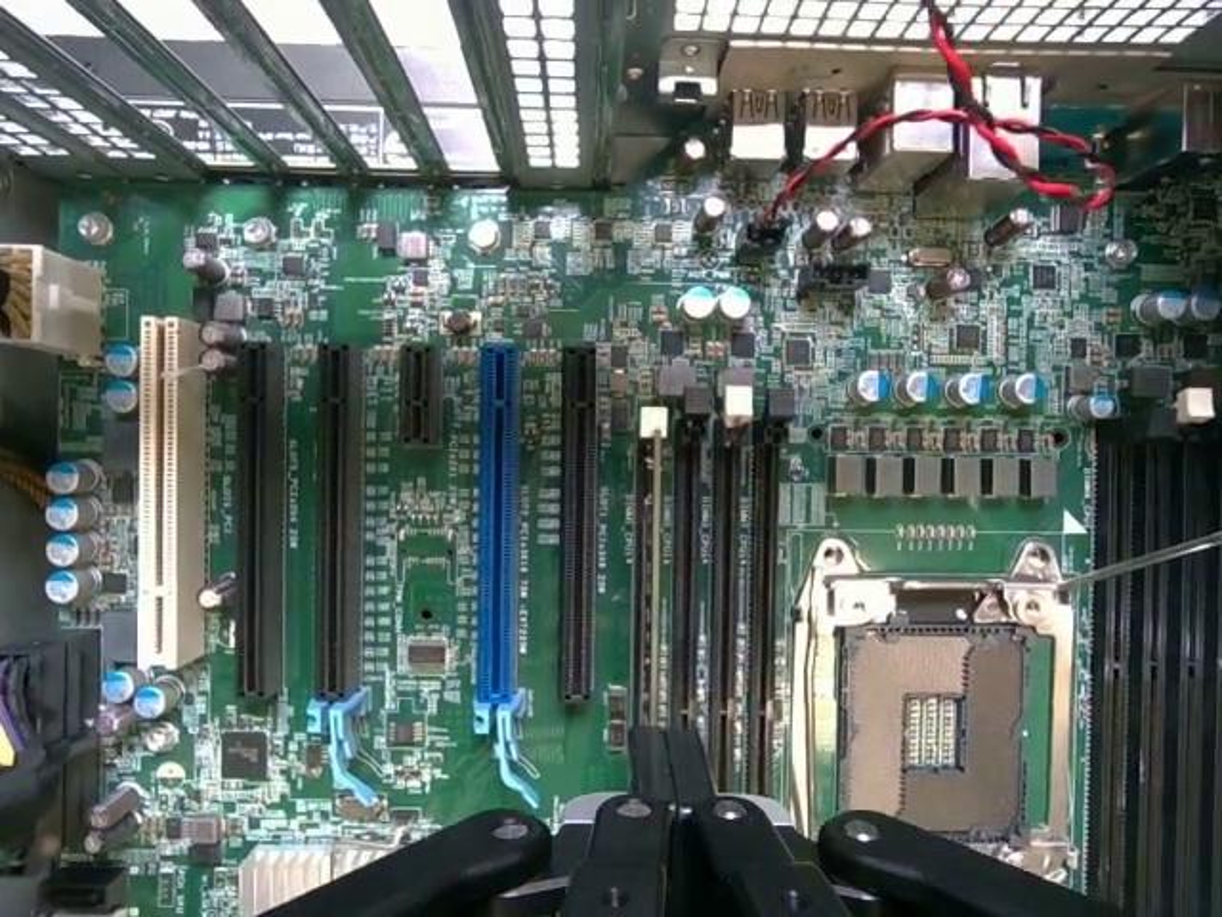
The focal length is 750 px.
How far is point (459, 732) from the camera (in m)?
0.199
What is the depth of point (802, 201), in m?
0.200
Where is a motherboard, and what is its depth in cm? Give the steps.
Position in the image: (493, 482)
Opposite edges: (97, 551), (1088, 535)
Size in the image = sqrt((1088 - 97)**2 + (551 - 535)**2) = 991 px
Physical size ~ 26.5 cm
Depth = focal length * physical size / size in the image = 750 * 26.5 / 991 = 20.1 cm
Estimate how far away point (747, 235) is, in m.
0.187
